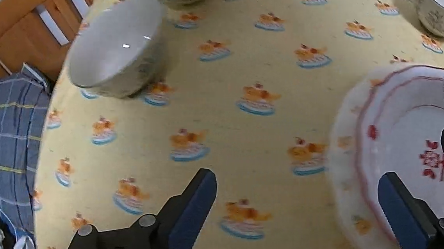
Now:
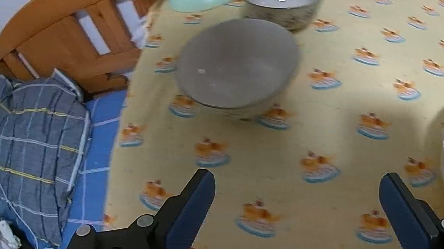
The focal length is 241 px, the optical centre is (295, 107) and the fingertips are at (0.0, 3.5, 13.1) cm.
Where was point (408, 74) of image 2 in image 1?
[320, 39]
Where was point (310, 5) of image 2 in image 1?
out of view
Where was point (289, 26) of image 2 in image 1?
out of view
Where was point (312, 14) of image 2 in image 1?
out of view
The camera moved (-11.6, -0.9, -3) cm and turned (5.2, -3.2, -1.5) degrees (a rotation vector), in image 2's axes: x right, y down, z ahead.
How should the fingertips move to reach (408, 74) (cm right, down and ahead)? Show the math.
In image 1: (320, 39)
Lens distortion: too large to triangulate
Estimated depth ≈ 32.0 cm
Right of the camera ≈ 16.3 cm
Down from the camera ≈ -4.8 cm
Offset = (right, down, depth) − fingertips = (16.3, -4.8, 32.0) − (0.0, 3.5, 13.1) = (16.3, -8.3, 18.9) cm
If I closed now, would that point be between the fingertips? no
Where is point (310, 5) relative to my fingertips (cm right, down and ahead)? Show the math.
In image 1: out of view, so can't triangulate
Estimated depth ≈ 28.9 cm
Right of the camera ≈ 1.8 cm
Down from the camera ≈ -13.2 cm
Offset = (right, down, depth) − fingertips = (1.8, -13.2, 28.9) − (0.0, 3.5, 13.1) = (1.8, -16.7, 15.8) cm
If I closed now, would that point be between the fingertips? no
